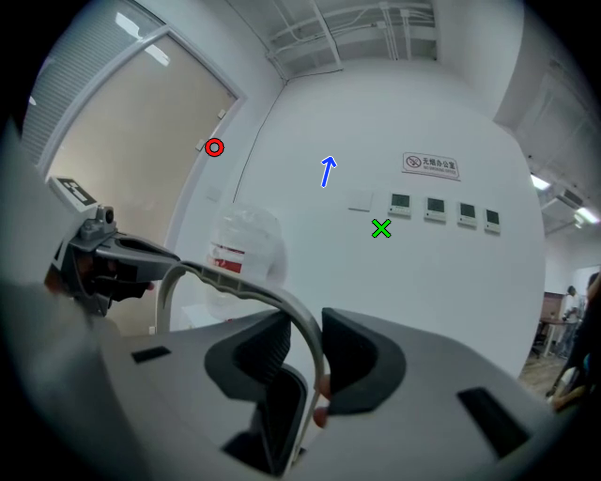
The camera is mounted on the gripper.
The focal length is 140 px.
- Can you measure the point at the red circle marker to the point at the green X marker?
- 1222mm
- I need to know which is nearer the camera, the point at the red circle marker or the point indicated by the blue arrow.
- the point indicated by the blue arrow
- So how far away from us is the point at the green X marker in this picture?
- 478mm
